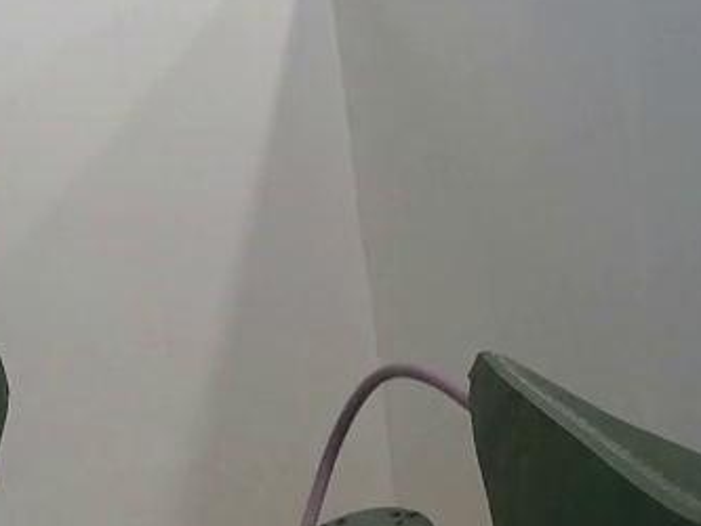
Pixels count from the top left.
Depth estimate for the spot at (622, 30), please.
Options: 431 millimeters | 801 millimeters
801 millimeters
Does the spot at (352, 438) appear closer to the camera than the spot at (232, 47) in this picture?
Options: No | Yes
No
how far is it the spot at (232, 47) to the spot at (622, 30)
Options: 53 millimeters | 428 millimeters | 214 millimeters | 106 millimeters
428 millimeters
The spot at (405, 432) and the spot at (72, 426): which one is nearer to the camera?
Options: the spot at (72, 426) | the spot at (405, 432)
the spot at (72, 426)
In this image, which is closer: the spot at (441, 518) or the spot at (546, 329)?
Options: the spot at (441, 518) | the spot at (546, 329)
the spot at (546, 329)
